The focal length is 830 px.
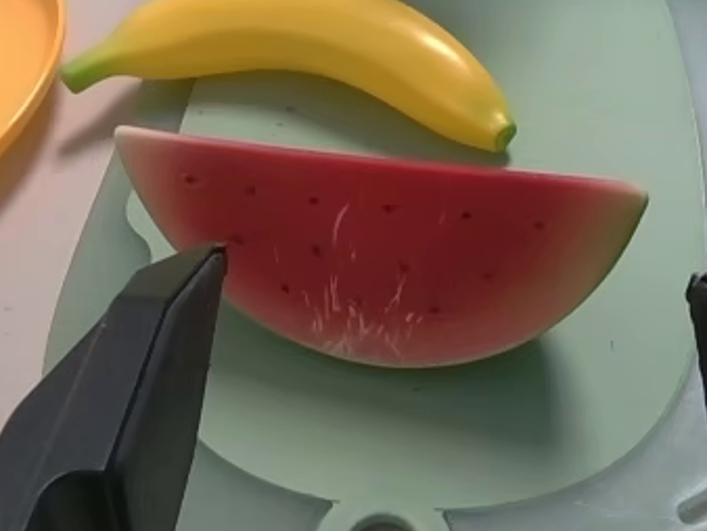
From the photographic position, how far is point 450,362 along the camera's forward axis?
0.695 feet

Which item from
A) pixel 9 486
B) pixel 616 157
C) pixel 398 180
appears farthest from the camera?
pixel 616 157

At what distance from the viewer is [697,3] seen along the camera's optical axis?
31.3 cm

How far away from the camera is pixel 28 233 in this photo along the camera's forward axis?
284mm

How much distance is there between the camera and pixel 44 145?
12.21 inches

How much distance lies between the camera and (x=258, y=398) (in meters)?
0.229

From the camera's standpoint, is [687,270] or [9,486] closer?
[9,486]

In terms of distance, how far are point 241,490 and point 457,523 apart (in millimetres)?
56

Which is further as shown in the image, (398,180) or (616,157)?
(616,157)

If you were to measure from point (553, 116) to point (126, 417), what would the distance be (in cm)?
23.0

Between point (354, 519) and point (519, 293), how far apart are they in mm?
68

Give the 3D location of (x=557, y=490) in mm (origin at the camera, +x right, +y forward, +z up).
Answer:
(50, 203, -55)

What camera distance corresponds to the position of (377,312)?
0.208 metres

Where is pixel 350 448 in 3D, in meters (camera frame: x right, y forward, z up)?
(-0.001, 0.217, -0.048)

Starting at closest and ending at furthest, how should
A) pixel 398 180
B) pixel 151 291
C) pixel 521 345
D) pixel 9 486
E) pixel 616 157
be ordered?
pixel 9 486
pixel 151 291
pixel 398 180
pixel 521 345
pixel 616 157

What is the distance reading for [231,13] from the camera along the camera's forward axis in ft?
0.965

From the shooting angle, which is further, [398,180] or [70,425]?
[398,180]

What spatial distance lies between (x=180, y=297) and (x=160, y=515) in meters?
0.026

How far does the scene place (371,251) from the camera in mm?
199

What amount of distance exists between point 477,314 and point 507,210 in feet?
0.096

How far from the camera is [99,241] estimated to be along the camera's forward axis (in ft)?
0.906

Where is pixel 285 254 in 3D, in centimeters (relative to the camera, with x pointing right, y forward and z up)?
(-1.7, 20.9, 0.3)

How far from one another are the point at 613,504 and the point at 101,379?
0.149 metres
